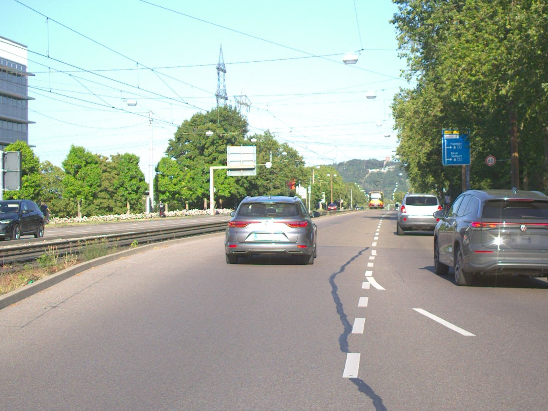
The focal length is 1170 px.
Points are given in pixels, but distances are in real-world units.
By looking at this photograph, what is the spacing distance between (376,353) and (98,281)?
9.26 meters

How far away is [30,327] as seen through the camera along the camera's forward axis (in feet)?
42.1

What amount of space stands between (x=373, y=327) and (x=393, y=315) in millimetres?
1408

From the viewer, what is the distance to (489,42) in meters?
53.9

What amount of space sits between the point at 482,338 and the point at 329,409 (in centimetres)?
472

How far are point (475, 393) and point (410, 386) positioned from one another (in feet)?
1.79

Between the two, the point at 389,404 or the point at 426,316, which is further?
the point at 426,316

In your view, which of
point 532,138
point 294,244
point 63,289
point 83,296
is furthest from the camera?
point 532,138

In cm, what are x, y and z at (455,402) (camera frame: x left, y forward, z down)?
(-134, 873, 145)

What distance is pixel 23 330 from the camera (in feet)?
40.9

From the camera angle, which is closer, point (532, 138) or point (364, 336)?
point (364, 336)

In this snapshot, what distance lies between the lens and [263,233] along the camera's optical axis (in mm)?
23244

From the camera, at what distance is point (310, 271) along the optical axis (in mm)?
22312

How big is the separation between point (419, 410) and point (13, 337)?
525 cm

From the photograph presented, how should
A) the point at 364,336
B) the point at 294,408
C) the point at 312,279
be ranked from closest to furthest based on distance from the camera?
the point at 294,408
the point at 364,336
the point at 312,279

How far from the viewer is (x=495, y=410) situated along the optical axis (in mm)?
8306

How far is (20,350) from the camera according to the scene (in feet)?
36.2

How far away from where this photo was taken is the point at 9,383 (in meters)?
9.22

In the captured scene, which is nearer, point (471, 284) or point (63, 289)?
point (63, 289)

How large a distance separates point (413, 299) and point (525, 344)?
16.1 ft

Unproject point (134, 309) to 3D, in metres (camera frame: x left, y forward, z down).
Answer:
(1.80, 15.10, 1.33)

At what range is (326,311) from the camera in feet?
49.3

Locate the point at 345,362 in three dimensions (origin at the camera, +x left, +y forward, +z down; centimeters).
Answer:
(-64, 1057, 141)
